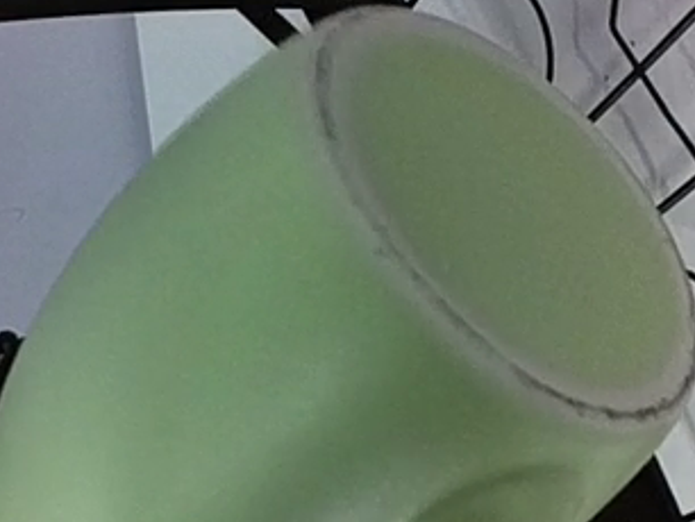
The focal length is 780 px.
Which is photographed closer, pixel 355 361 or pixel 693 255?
pixel 355 361

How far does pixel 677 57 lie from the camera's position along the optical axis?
0.222 metres

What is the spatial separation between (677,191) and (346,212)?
0.644ft

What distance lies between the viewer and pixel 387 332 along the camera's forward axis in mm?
68

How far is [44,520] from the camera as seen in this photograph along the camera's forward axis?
0.094 m

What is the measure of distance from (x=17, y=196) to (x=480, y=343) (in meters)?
0.569

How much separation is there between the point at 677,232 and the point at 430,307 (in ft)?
0.645

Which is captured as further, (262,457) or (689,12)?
(689,12)

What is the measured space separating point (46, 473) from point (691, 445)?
0.228 meters

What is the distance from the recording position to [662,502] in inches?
9.00

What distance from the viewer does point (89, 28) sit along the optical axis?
600mm

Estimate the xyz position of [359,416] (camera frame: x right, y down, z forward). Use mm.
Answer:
(1, 14, 71)

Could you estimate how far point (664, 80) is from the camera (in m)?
0.228

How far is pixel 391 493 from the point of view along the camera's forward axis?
0.074 m

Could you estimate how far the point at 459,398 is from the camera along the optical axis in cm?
7.0

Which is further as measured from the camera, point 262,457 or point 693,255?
point 693,255

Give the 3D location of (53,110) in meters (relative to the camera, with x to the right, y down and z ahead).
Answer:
(-0.232, -0.122, 0.583)

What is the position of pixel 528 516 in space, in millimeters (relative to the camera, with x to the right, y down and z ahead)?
(18, 25, 74)

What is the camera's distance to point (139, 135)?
2.053 ft

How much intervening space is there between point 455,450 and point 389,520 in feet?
0.035
